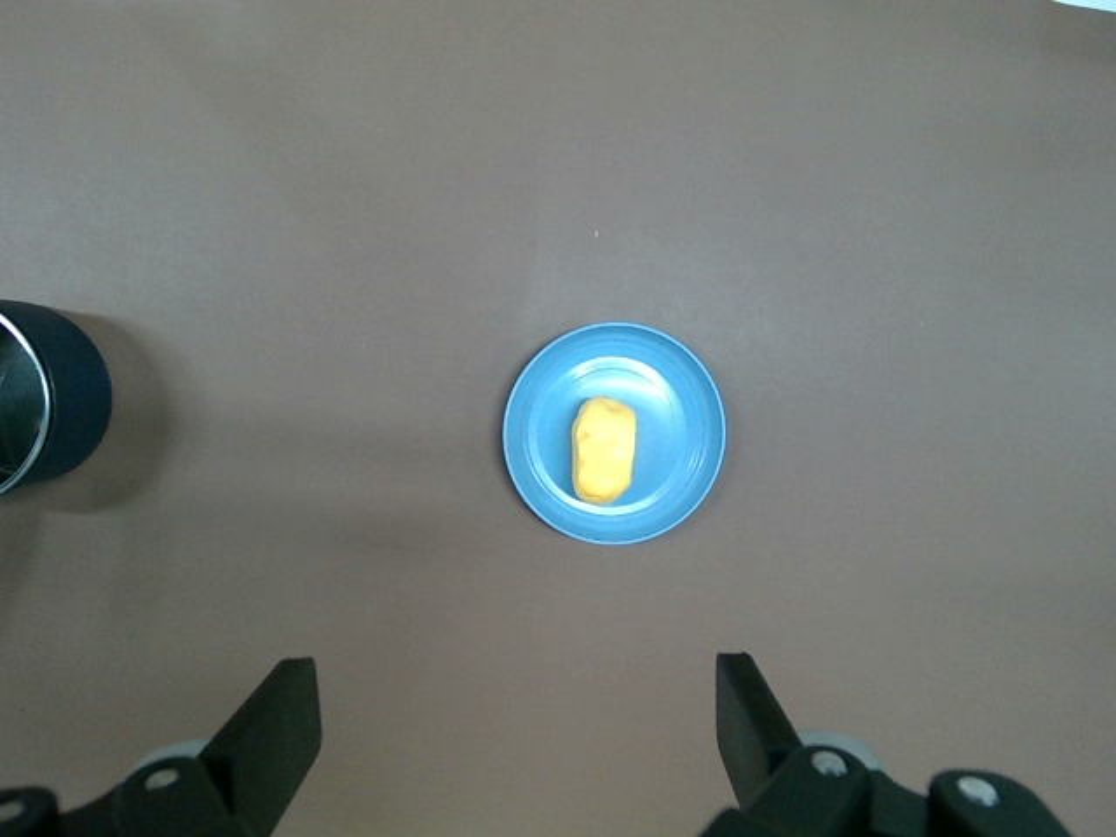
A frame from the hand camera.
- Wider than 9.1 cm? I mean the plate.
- Yep.
